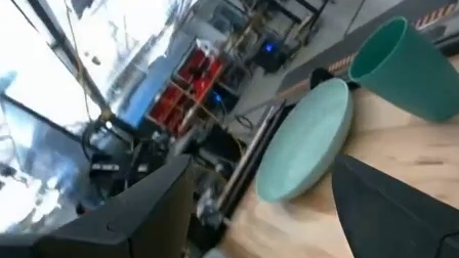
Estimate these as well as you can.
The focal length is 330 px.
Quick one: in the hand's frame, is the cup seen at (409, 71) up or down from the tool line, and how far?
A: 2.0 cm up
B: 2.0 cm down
B
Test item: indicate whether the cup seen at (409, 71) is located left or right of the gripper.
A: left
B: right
B
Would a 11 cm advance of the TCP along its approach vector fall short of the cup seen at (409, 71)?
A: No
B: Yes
B
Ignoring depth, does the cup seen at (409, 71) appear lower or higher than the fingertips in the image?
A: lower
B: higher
B
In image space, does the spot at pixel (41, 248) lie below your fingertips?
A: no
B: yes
B
